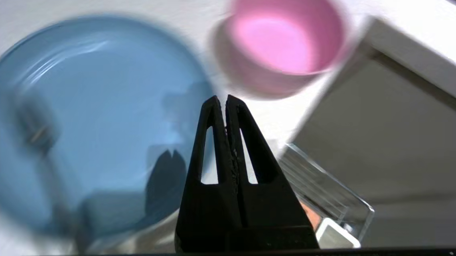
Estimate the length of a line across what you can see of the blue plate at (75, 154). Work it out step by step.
Physical size ≈ 20.0 cm
Endpoints: (52, 234), (117, 16)
Size in pixels = √((117 − 52)² + (234 − 16)²) = 227 px
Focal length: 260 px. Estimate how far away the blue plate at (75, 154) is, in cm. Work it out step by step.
Depth = focal length × physical size ÷ size in pixels = 260 × 20.0 ÷ 227 = 22.9 cm
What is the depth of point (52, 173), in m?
0.21
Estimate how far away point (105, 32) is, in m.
0.27
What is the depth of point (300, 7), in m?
0.27
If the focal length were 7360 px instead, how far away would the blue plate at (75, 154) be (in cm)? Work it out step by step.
Depth = focal length × physical size ÷ size in pixels = 7360 × 20.0 ÷ 227 = 648.5 cm
